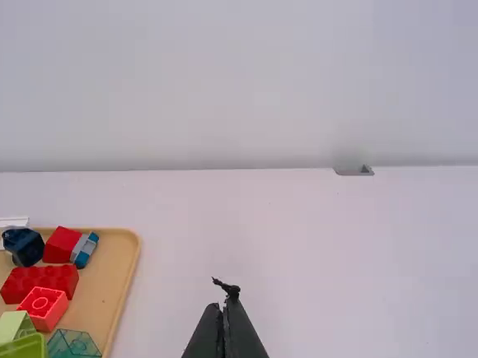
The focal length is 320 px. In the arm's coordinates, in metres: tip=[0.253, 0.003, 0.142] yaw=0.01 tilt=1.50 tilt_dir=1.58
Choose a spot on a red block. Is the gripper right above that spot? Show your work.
Red block: pixel (39, 282)
Where the gripper would land: below the image
Error right in the image: about -0.181 m
Error up in the image: about 0.167 m
Image right, in the arm's axes = (cos(yaw), sin(yaw)) = (cos(0.01), sin(0.01)) = (1.000, 0.010)
Image up, in the arm's axes = (-sin(yaw), cos(yaw)) = (-0.010, 1.000)
Move = error right * image right + error up * image up = -0.181 * (1.000, 0.010) + 0.167 * (-0.010, 1.000) = (-0.183, 0.165) m
New position = tip + move = (0.253, 0.003) + (-0.183, 0.165) = (0.070, 0.168) m
Length of the move = sqrt((-0.183)^2 + 0.165^2) = 0.246 m
Lined up (within 0.02 m)? 0.246 >= 0.02, so no
